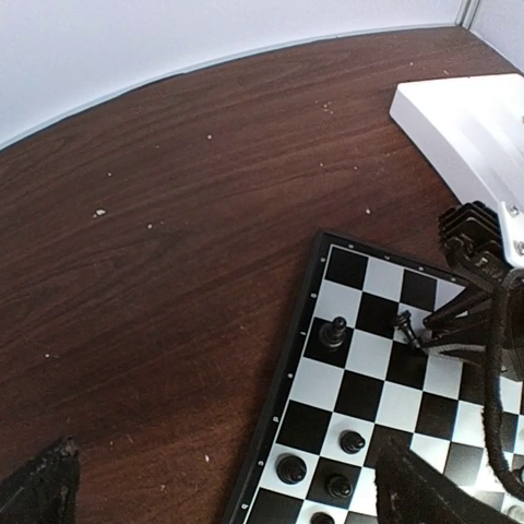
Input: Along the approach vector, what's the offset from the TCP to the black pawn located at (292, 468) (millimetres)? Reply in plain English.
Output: The forward distance from the fingertips along the tool axis to the black pawn located at (292, 468) is 79 mm.
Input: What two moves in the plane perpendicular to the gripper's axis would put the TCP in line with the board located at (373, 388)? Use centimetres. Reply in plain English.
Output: The in-plane displacement from the gripper axis to the board located at (373, 388) amounts to 10.3 cm right and 8.4 cm down.
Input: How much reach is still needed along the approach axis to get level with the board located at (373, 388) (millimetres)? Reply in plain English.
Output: Along where the gripper points, the separation between its tips and the board located at (373, 388) is 120 mm.
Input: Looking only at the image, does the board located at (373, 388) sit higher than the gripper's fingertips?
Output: Yes.
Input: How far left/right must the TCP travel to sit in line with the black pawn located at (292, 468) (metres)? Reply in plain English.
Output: To line the gripper up with the black pawn located at (292, 468), it needs to move 0.042 m right.
